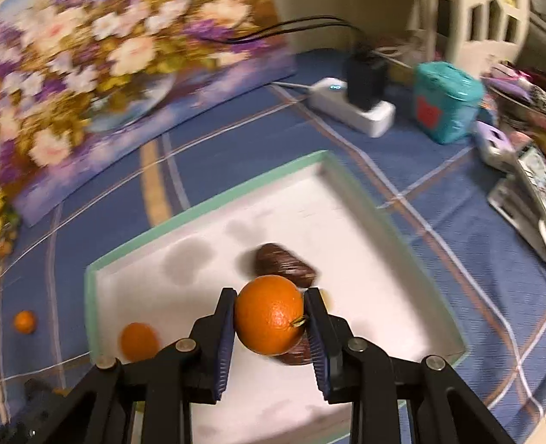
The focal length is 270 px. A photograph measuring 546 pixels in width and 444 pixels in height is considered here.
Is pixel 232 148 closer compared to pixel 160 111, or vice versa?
pixel 232 148

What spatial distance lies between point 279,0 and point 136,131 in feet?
1.169

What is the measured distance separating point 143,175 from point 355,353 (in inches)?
13.85

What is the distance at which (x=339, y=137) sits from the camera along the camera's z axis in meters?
0.310

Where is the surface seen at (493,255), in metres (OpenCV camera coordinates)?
(0.218, 0.032, 0.191)

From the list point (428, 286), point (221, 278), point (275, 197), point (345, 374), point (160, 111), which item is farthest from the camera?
point (160, 111)

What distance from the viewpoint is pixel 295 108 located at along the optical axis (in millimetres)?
359

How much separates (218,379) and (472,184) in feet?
1.025

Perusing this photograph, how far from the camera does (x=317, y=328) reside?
8.7 cm

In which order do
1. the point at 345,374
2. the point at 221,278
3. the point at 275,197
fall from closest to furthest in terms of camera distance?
the point at 345,374, the point at 221,278, the point at 275,197

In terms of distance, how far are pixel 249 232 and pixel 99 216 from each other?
0.756 feet

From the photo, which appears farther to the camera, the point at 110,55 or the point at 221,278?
the point at 110,55

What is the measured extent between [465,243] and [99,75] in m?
0.514

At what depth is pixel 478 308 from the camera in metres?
0.171

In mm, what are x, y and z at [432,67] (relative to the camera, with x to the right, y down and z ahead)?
(198, -192, 241)

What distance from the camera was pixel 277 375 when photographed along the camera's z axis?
18.1 centimetres

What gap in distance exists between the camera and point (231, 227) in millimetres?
264

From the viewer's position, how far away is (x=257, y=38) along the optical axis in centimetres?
35.2

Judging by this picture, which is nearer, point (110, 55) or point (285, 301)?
point (285, 301)

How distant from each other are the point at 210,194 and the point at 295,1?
0.421 metres

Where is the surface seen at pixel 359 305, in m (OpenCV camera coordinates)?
(0.071, 0.068, 0.200)

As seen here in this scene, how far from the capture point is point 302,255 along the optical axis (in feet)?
0.768

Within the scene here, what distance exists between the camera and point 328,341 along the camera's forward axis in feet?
0.261
